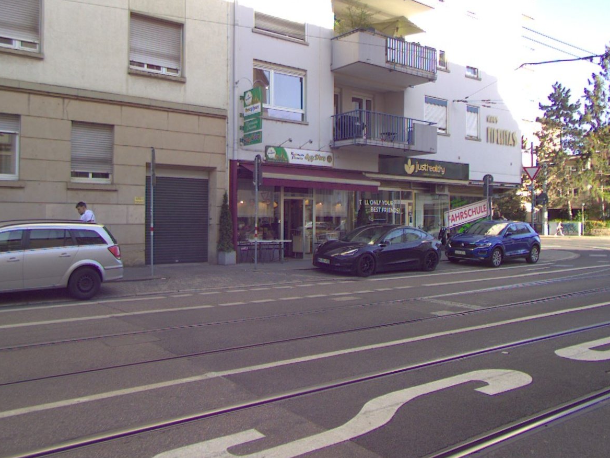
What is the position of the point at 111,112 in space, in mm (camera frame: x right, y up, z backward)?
(-5470, 3164, -13918)

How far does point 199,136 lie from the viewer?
15747 mm

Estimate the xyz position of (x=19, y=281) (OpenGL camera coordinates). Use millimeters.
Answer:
(-5350, -952, -9150)

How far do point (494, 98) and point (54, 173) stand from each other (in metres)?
21.2

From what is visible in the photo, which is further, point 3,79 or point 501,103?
point 501,103

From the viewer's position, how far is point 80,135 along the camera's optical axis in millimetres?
13580

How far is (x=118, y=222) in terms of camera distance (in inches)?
558

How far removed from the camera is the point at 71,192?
13.3 metres

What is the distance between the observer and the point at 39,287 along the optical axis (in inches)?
409

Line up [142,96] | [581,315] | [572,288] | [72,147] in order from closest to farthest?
[581,315], [572,288], [72,147], [142,96]

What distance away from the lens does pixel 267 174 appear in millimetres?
16484

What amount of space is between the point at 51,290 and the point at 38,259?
102cm

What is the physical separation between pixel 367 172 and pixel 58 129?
465 inches

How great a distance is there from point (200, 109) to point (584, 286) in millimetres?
11053

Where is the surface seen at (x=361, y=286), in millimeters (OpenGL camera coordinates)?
(1204, -1195, -11564)

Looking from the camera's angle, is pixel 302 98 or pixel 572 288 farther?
pixel 302 98

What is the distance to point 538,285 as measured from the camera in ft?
38.4

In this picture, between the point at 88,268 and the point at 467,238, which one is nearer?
the point at 88,268

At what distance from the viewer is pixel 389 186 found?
23.1 meters

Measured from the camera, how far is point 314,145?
1883cm

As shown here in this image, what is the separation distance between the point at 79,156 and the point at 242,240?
6.11 m

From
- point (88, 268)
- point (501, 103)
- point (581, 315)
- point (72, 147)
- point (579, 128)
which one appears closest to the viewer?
point (581, 315)

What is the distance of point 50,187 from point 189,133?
4.46m
